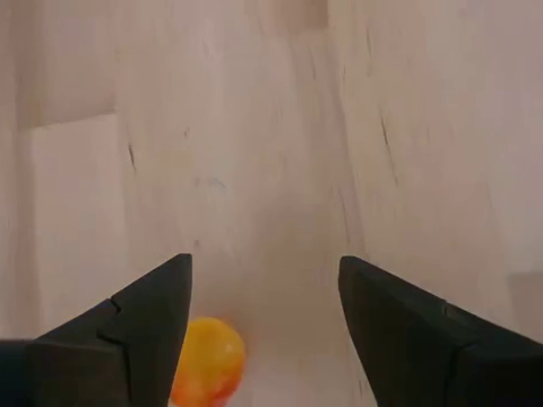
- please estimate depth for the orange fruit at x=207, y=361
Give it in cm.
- 11.6 centimetres
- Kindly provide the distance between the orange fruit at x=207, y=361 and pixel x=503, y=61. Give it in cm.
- 15.0 centimetres
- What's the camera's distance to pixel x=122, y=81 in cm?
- 15.1 centimetres
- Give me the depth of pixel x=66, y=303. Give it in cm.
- 14.2 centimetres
